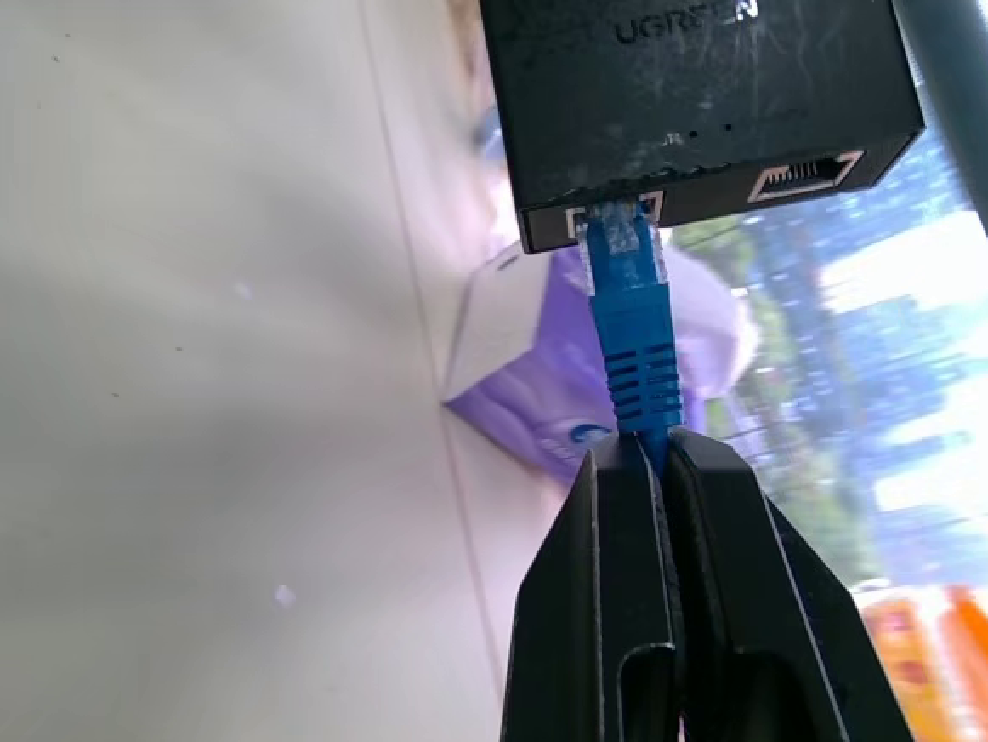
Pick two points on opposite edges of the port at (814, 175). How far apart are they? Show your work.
Actual span ≈ 1.3 cm
Edges: (754, 187), (853, 168)
Span in pixels = √((853 - 754)² + (187 - 168)²) = 101 px
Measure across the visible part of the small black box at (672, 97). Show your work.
Actual span ≈ 5.2 cm
Edges: (503, 127), (906, 57)
Span in pixels = √((906 - 503)² + (127 - 57)²) = 409 px
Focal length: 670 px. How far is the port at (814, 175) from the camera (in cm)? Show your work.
Depth = focal length · actual span / span in pixels = 670 · 1.3 / 101 = 8.6 cm
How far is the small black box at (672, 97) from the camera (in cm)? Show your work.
Depth = focal length · actual span / span in pixels = 670 · 5.2 / 409 = 8.5 cm
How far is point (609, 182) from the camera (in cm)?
8.8
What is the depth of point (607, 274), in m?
0.090
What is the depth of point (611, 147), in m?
0.087
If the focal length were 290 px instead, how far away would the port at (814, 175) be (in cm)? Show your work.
Depth = focal length · actual span / span in pixels = 290 · 1.3 / 101 = 3.7 cm
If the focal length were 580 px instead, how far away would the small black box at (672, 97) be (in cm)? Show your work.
Depth = focal length · actual span / span in pixels = 580 · 5.2 / 409 = 7.4 cm
